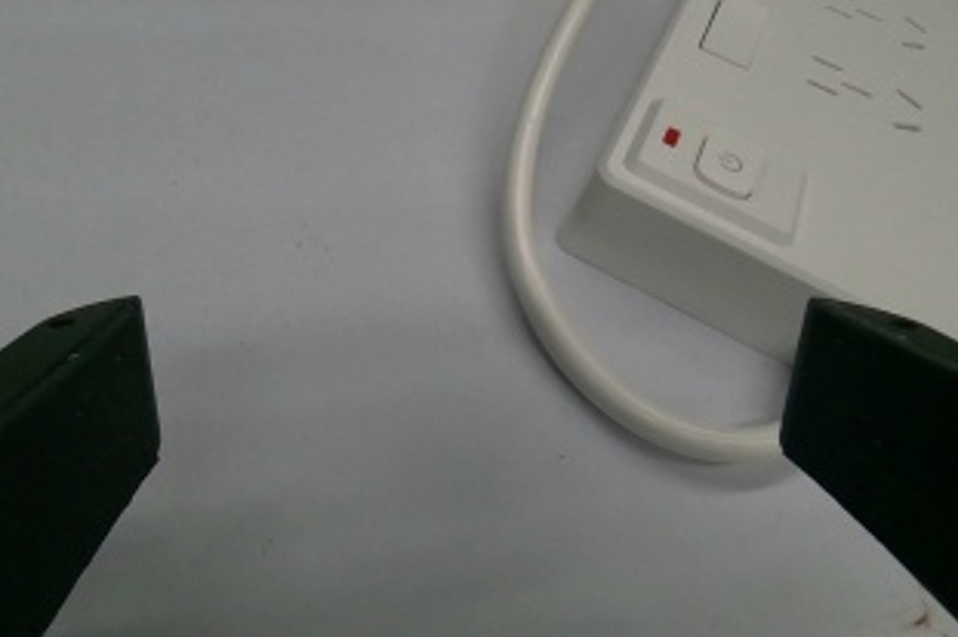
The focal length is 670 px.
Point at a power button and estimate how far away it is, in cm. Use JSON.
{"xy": [731, 158], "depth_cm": 14.7}
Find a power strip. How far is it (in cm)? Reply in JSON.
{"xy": [780, 192], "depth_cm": 14.5}
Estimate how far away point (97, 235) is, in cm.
13.9
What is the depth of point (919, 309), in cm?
13.7
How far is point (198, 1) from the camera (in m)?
0.185
